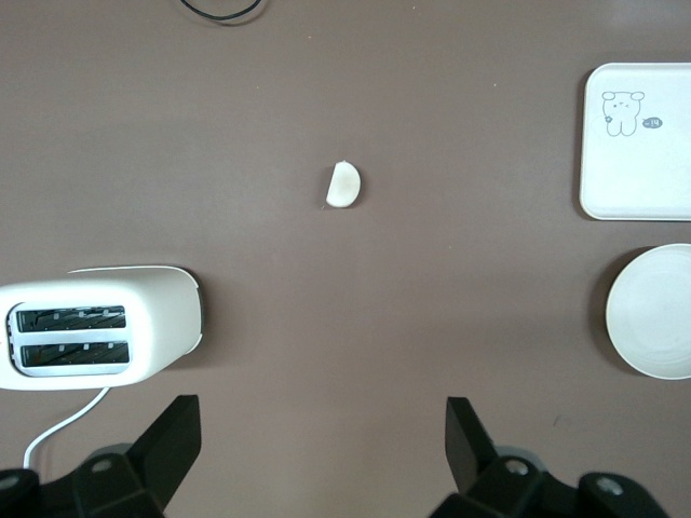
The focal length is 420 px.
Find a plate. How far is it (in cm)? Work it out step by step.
Position in the image: (649, 302)
Edges: (648, 250), (648, 375)
Span in the image = 375 − 250 = 125 px
Physical span ≈ 18.5 cm
Depth = focal length × physical span / span in the image = 420 × 18.5 / 125 = 62.2 cm
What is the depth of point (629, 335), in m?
0.620
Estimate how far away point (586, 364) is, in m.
0.633
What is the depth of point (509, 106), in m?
0.605
